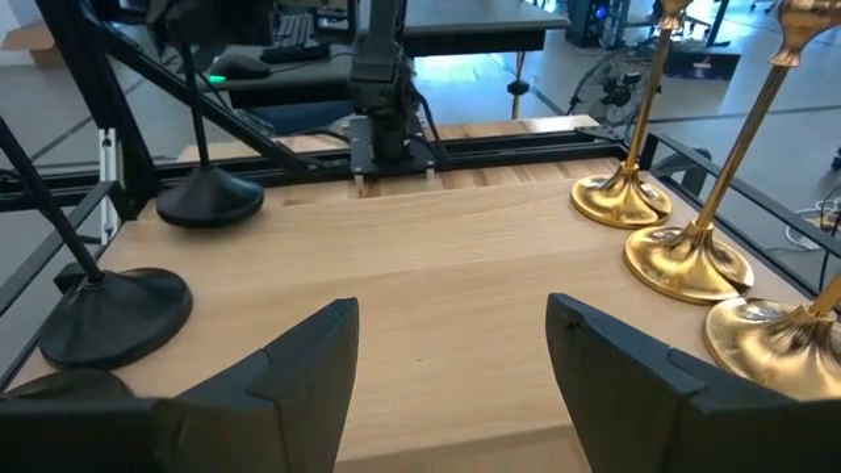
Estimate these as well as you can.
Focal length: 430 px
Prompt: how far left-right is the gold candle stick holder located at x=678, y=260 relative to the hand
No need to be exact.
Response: Right: 138 mm.

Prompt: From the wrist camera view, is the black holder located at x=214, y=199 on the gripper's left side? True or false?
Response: True.

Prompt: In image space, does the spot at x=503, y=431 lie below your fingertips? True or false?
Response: True.

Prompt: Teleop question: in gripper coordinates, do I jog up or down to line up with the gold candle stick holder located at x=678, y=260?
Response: Down.

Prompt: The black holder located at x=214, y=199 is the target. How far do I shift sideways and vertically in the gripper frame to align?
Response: Left: 153 mm; down: 23 mm.

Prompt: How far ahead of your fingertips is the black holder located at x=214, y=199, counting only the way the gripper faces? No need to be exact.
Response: 194 mm.

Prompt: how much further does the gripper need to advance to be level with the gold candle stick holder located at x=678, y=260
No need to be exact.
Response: 126 mm.

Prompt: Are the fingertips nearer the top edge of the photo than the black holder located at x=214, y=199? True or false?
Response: False.

